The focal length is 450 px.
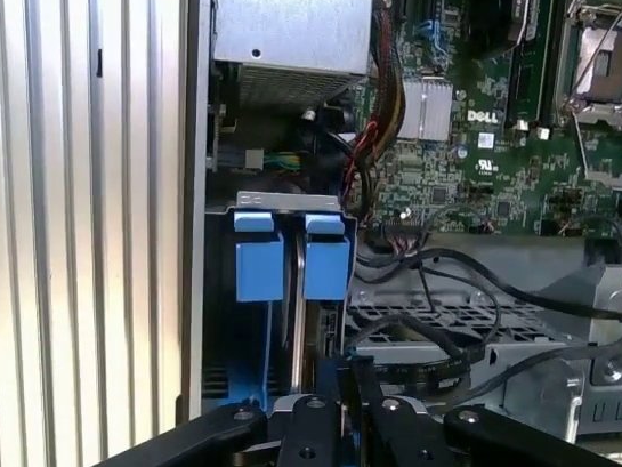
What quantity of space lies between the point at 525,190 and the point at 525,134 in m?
0.045

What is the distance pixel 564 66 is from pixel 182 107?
0.301 meters

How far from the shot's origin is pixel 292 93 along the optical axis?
236mm

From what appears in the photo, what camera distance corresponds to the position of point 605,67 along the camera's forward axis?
36.7 cm

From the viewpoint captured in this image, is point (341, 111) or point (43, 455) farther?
point (43, 455)

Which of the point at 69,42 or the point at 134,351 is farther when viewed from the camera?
the point at 134,351

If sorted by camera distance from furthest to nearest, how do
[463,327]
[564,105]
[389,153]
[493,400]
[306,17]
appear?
[564,105]
[389,153]
[463,327]
[493,400]
[306,17]

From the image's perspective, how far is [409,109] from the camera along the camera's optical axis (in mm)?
332

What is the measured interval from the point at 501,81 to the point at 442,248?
5.44 inches

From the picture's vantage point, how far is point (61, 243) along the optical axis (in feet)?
1.055

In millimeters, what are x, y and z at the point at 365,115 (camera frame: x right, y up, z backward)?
(40, 86, -332)

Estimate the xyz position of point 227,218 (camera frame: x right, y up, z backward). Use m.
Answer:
(-0.036, 0.006, -0.194)

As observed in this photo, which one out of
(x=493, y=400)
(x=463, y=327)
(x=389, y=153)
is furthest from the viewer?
(x=389, y=153)

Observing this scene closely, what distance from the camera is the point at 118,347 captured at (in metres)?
0.340

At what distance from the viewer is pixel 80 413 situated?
33.9cm

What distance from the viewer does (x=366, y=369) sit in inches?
5.37

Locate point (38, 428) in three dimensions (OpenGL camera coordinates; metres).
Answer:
(-0.205, -0.147, -0.333)

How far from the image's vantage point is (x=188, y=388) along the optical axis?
7.31 inches

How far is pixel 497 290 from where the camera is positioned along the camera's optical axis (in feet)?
1.264

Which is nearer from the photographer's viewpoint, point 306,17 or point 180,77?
point 306,17

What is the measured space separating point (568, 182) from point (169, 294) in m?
0.340

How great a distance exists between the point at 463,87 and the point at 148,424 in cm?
35.9

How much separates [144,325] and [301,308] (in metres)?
0.185
